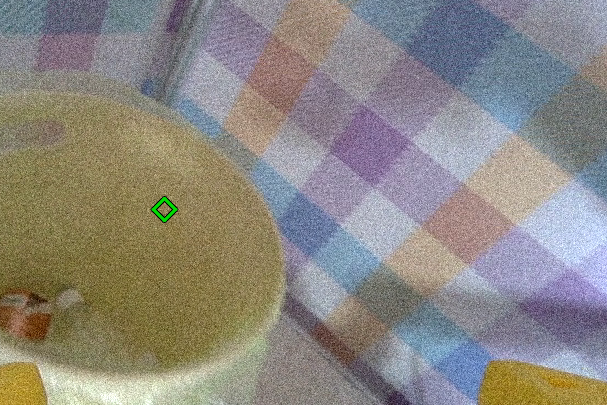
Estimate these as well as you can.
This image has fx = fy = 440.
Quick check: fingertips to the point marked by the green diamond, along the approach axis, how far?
Approx. 339 millimetres.

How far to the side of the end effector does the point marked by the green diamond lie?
95 millimetres left or so.

